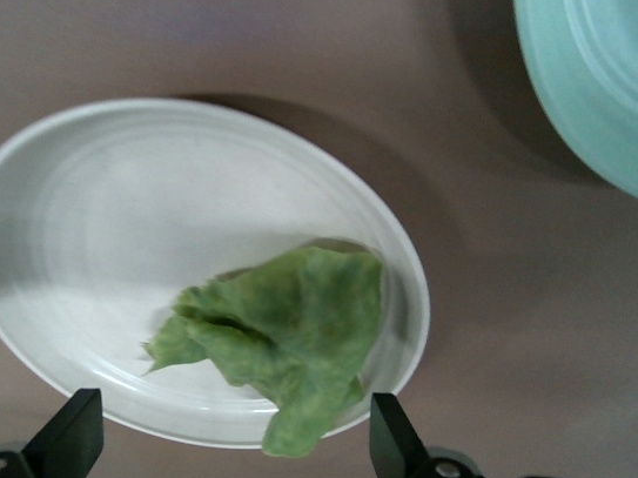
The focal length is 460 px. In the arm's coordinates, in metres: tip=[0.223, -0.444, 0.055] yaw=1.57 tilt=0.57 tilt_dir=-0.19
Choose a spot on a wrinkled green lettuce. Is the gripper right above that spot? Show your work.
Wrinkled green lettuce: pixel (286, 331)
Going straight down, the gripper lands at: (252, 328)
Offset right in the picture: about 0.015 m
Offset up in the picture: about 0.002 m
Picture right, in the arm's axes = (cos(yaw), sin(yaw)) = (cos(1.57), sin(1.57)) = (0.001, 1.000)
Picture up, in the arm's axes = (-sin(yaw), cos(yaw)) = (-1.000, 0.001)
Move = offset right * picture right + offset up * picture up = 0.015 * (0.001, 1.000) + 0.002 * (-1.000, 0.001) = (-0.002, 0.015) m
Goal = tip + move = (0.223, -0.444) + (-0.002, 0.015) = (0.221, -0.429) m
Distance to move = sqrt((-0.002)^2 + 0.015^2) = 0.015 m
Lined up (within 0.02 m)? 0.015 < 0.02, so yes
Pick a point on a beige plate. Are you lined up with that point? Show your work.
Beige plate: pixel (99, 226)
Going straight down, the gripper lands at: (252, 328)
Offset right in the picture: about -0.069 m
Offset up in the picture: about 0.036 m
Picture right, in the arm's axes = (cos(yaw), sin(yaw)) = (cos(1.57), sin(1.57)) = (0.001, 1.000)
Picture up, in the arm's axes = (-sin(yaw), cos(yaw)) = (-1.000, 0.001)
Move = offset right * picture right + offset up * picture up = -0.069 * (0.001, 1.000) + 0.036 * (-1.000, 0.001) = (-0.036, -0.069) m
Goal = tip + move = (0.223, -0.444) + (-0.036, -0.069) = (0.187, -0.513) m
Distance to move = sqrt((-0.036)^2 + (-0.069)^2) = 0.078 m
Lined up (within 0.02 m)? 0.078 >= 0.02, so no
